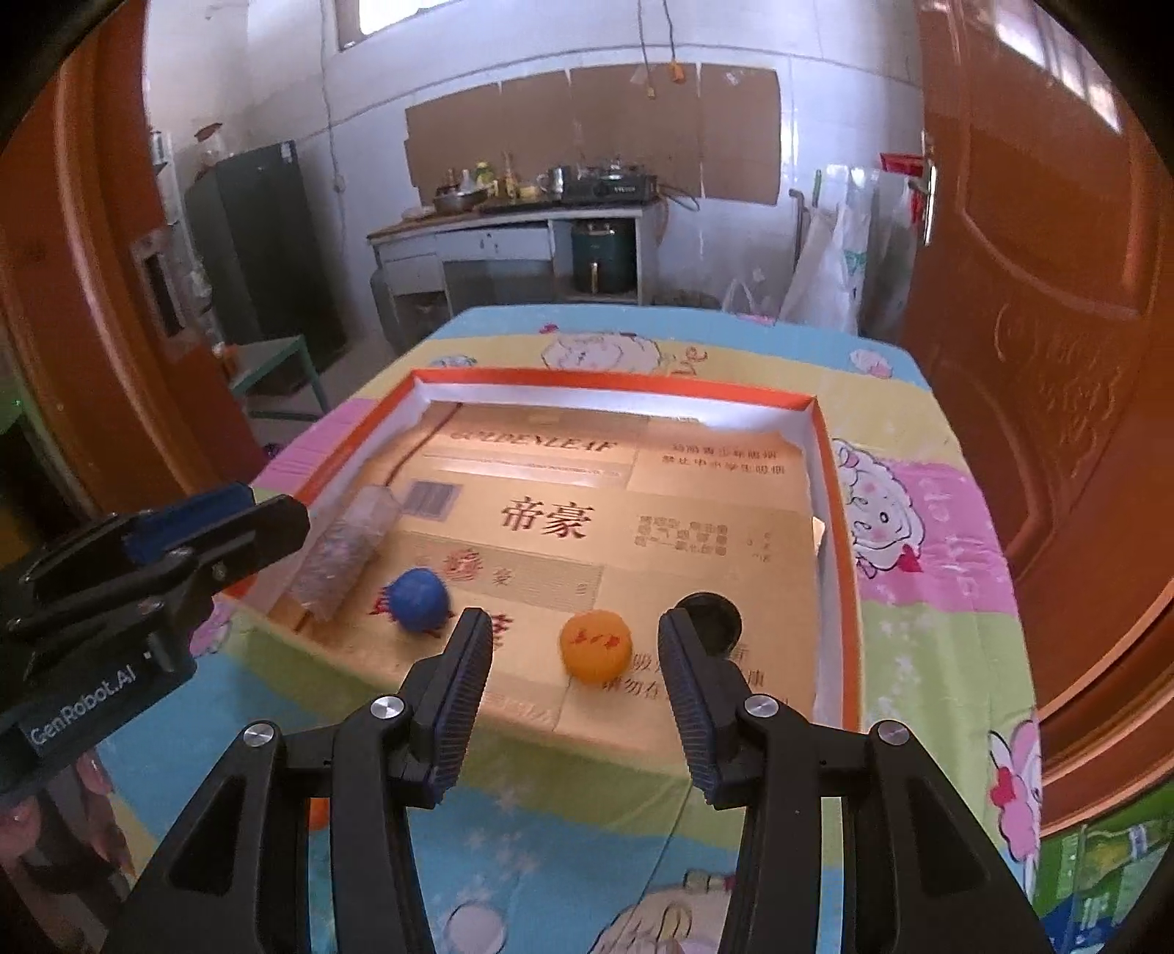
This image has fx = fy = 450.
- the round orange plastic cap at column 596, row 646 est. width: 0.030 m
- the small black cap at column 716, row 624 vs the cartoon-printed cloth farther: the cartoon-printed cloth
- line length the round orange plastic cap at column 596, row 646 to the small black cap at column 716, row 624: 0.050 m
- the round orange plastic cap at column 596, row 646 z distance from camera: 0.174 m
